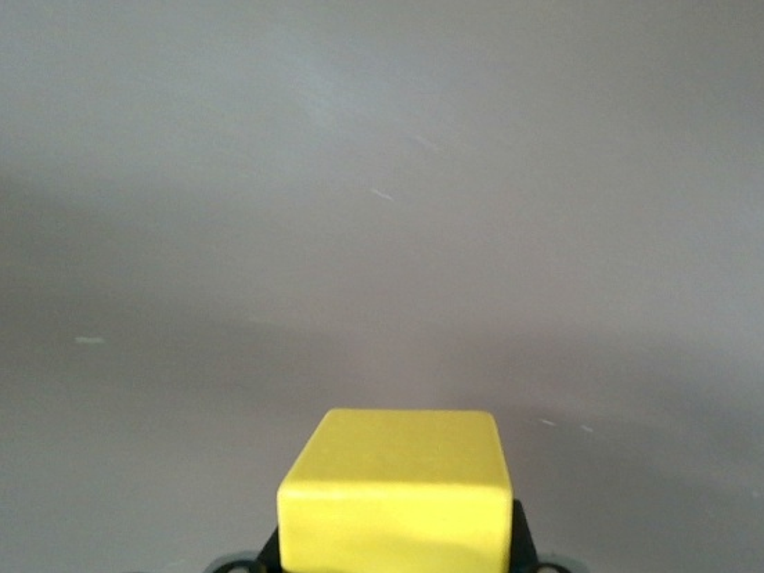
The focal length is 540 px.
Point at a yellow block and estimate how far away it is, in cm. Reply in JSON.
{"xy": [395, 498], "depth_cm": 11.2}
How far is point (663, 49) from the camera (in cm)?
24.8
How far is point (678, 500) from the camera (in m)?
0.293
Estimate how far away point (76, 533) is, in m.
0.332
